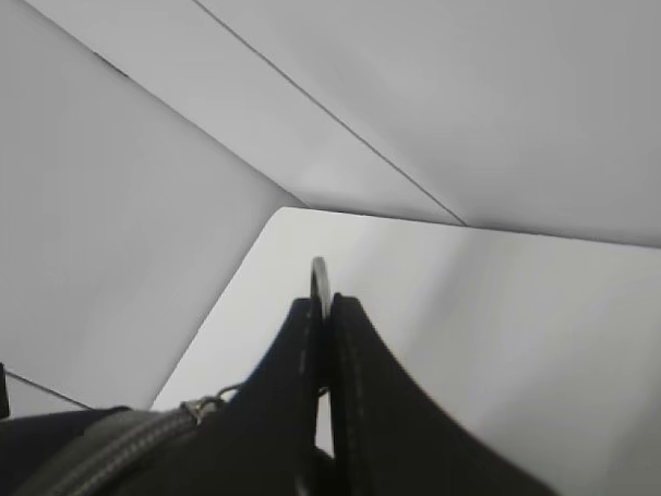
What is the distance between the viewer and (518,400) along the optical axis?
0.810 feet

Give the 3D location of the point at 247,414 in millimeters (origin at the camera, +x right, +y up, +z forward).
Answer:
(-12, -23, 76)

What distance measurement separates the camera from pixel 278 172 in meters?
0.642

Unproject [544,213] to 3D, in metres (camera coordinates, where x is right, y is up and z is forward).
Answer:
(0.110, 0.018, 0.275)

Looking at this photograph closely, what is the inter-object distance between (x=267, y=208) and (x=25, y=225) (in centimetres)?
30.0

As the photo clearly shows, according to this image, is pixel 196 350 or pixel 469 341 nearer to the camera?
pixel 469 341

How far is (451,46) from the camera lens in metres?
0.192

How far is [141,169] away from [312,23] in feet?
1.652

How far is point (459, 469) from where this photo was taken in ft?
0.204

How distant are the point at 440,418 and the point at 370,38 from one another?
0.597ft

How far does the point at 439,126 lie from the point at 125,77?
535mm

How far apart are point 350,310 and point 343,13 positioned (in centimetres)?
15.0

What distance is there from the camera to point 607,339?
0.745ft

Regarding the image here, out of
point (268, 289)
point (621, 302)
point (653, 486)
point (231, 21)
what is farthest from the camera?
point (268, 289)

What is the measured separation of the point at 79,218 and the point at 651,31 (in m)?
0.651

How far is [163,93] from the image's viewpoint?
2.040ft

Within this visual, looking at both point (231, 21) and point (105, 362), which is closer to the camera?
point (231, 21)

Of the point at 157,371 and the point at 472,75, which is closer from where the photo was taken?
the point at 472,75

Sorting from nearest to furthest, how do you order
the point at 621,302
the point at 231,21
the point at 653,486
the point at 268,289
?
the point at 653,486 < the point at 621,302 < the point at 231,21 < the point at 268,289

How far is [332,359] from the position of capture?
0.104m

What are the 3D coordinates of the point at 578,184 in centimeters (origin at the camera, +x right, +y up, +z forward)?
(10.6, 2.7, 23.0)

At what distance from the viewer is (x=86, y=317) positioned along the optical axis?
2.227ft

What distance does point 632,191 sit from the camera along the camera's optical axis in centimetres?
21.0
